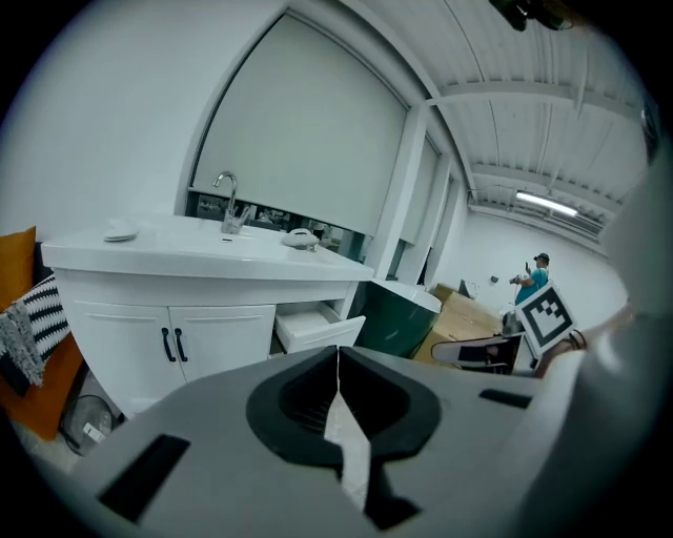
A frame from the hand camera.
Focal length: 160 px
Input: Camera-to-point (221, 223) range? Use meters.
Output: 0.684m
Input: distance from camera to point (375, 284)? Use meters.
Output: 1.009m
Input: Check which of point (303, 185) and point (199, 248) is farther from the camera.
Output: point (303, 185)
